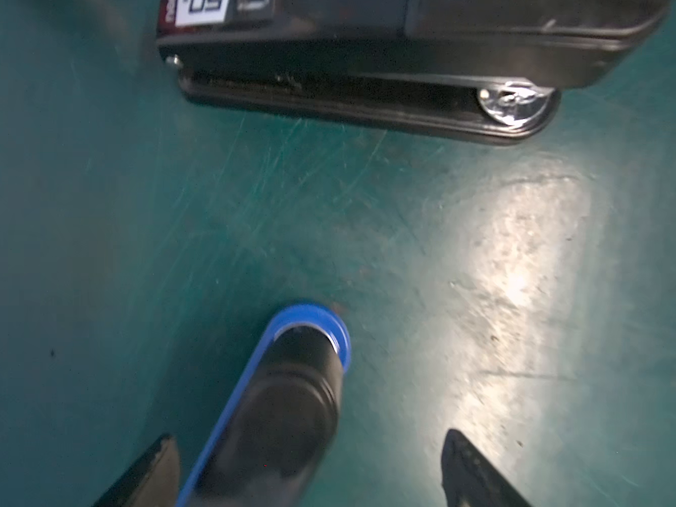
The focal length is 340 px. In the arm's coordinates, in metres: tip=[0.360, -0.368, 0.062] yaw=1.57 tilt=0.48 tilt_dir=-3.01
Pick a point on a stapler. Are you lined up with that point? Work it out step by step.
Stapler: at (444, 40)
Going straight down, the gripper lands at: (313, 368)
Error right in the image: about 0.038 m
Error up in the image: about 0.102 m
Image right, in the arm's axes = (cos(yaw), sin(yaw)) = (cos(1.57), sin(1.57)) = (0.001, 1.000)
Image up, in the arm's axes = (-sin(yaw), cos(yaw)) = (-1.000, 0.001)
Move = error right * image right + error up * image up = 0.038 * (0.001, 1.000) + 0.102 * (-1.000, 0.001) = (-0.102, 0.038) m
Target = tip + move = (0.360, -0.368) + (-0.102, 0.038) = (0.258, -0.330) m
Distance to move = sqrt((-0.102)^2 + 0.038^2) = 0.109 m
Lined up (within 0.02 m)? 0.109 >= 0.02, so no
